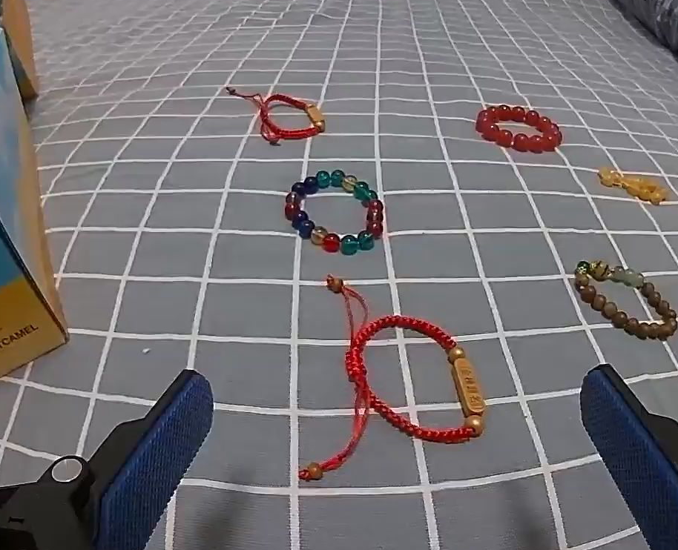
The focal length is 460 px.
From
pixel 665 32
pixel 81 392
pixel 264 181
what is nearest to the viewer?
pixel 81 392

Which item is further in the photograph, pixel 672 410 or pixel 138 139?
pixel 138 139

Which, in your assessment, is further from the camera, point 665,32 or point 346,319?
point 665,32

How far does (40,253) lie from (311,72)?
325 mm

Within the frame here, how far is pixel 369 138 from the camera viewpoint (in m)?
0.334

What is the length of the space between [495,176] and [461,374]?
0.167m

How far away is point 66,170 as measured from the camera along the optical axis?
309 millimetres

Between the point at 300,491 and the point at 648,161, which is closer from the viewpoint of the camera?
the point at 300,491

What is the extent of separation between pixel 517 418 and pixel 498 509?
0.044 m

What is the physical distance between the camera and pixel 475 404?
0.180m

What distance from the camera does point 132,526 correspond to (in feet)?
0.229

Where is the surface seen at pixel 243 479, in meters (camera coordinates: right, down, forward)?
(-0.039, 0.080, 0.164)

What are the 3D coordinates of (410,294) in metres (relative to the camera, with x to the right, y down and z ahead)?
(0.036, 0.010, 0.231)

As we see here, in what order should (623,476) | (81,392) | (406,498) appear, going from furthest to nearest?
(81,392) → (406,498) → (623,476)

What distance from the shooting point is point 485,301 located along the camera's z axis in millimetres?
228

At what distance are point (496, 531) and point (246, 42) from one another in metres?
0.564

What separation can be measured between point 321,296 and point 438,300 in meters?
0.059

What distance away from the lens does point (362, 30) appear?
557 mm

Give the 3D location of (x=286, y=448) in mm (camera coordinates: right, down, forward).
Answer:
(-22, 70, 174)

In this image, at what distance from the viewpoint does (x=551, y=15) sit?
0.685 meters

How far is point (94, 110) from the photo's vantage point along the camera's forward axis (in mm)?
385

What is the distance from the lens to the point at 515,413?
181 mm

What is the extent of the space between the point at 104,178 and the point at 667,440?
13.66 inches
